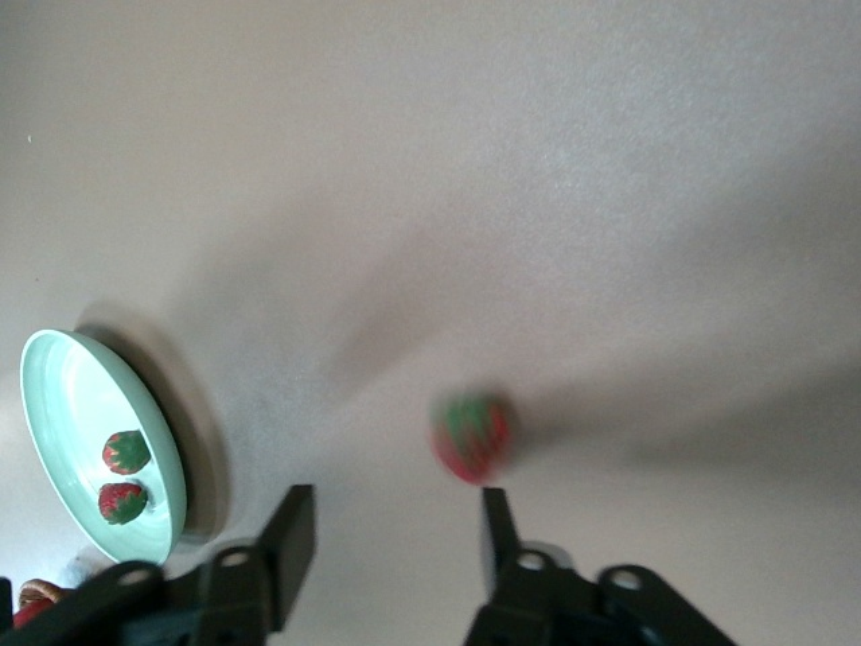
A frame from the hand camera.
The remaining forward travel before the fingers are even with the pale green plate at x=85, y=396 is 9.6 inches.
The pale green plate at x=85, y=396 is positioned to the gripper's left.
Measured at the fingertips, my distance to the red strawberry at x=121, y=501 is 12.7 inches.
